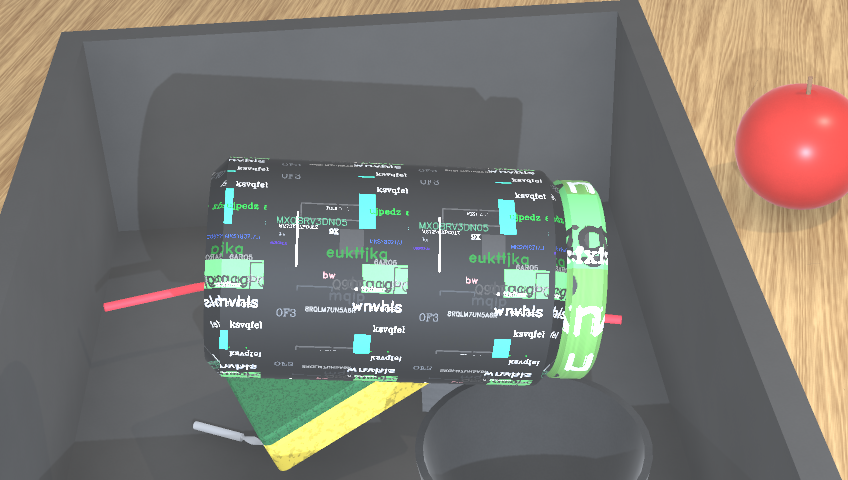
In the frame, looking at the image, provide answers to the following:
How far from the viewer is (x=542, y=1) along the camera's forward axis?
1.028 meters

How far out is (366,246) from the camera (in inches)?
19.74

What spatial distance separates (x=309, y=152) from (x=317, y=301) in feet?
0.937

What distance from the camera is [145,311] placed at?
735 millimetres

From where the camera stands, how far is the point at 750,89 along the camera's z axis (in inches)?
35.90

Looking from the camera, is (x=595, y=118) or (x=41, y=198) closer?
(x=41, y=198)

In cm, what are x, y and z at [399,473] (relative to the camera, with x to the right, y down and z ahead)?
(-1.1, 10.3, 63.2)

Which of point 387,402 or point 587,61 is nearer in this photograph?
point 387,402

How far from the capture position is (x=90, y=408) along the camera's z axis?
0.675 m

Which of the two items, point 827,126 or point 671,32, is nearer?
point 827,126

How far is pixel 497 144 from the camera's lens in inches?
30.70

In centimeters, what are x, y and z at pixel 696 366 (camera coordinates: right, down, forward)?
(11.4, 5.3, 60.1)

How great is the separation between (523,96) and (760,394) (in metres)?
0.302

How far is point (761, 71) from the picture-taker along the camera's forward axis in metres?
0.931

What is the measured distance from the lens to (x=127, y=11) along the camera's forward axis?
3.406 feet

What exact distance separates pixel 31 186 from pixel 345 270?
187 millimetres

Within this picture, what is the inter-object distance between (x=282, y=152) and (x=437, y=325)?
291 millimetres
